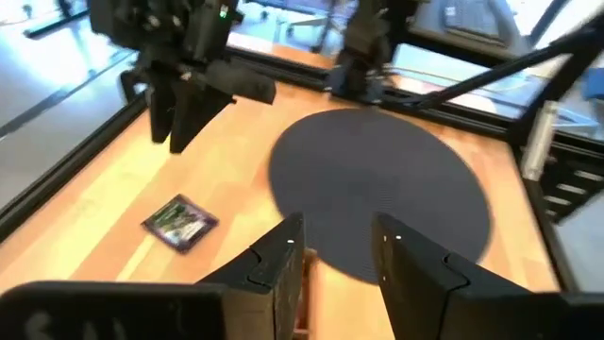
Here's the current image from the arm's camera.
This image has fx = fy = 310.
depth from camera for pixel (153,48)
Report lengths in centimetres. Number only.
25.5
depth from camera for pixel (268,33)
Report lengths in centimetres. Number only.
264.6
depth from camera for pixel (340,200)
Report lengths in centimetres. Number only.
47.8
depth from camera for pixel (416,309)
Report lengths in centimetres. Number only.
7.0
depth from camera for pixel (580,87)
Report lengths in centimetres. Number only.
209.5
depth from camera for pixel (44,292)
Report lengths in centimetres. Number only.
3.5
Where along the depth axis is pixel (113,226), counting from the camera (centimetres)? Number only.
39.6
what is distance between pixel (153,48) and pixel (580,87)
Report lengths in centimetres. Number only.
279.1
